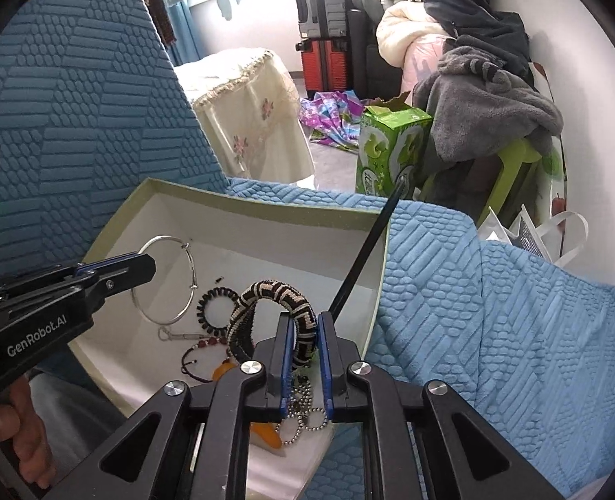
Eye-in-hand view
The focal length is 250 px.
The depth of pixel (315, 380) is 19 centimeters.
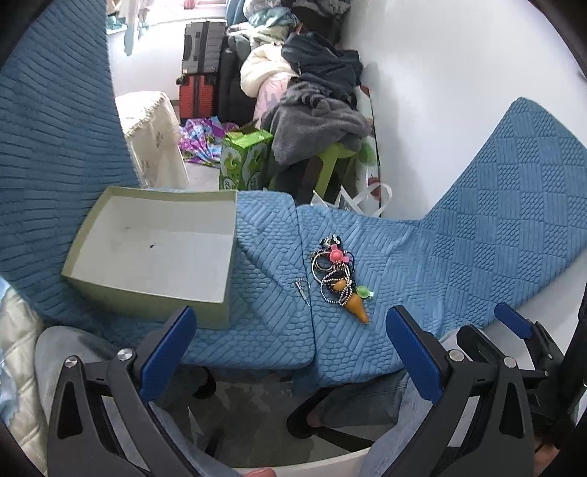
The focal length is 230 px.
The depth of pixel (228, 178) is 84 centimeters.
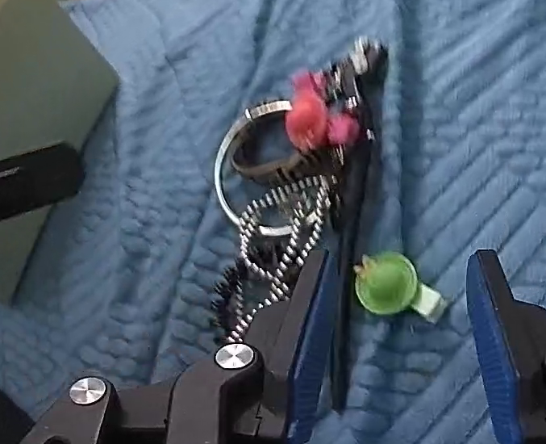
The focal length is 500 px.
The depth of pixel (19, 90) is 27 centimeters.
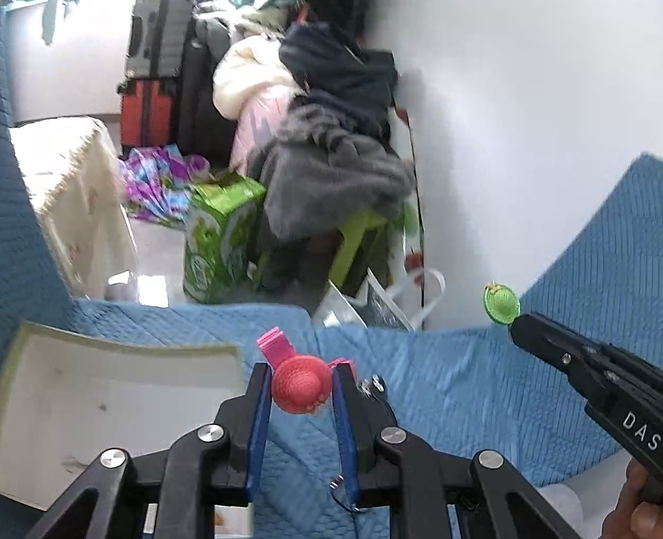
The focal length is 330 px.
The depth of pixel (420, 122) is 91 centimeters.
